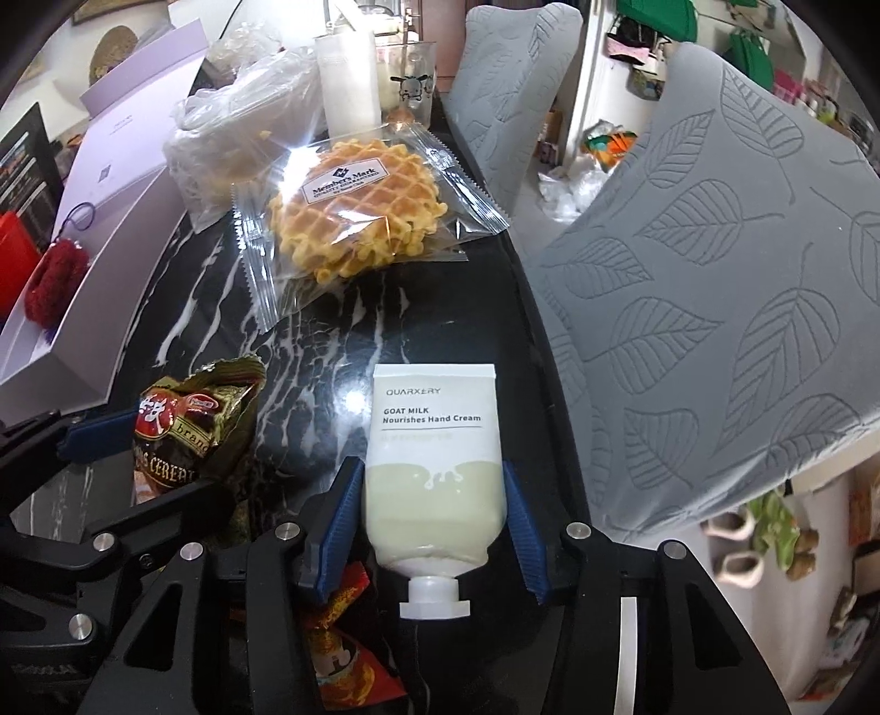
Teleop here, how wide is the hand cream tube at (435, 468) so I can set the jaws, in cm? 4.7 cm
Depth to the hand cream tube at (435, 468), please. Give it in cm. 11.2 cm
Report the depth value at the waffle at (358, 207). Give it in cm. 13.6 cm
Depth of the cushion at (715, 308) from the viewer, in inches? 8.8 in
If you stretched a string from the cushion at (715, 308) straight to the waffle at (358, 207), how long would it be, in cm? 30.4 cm
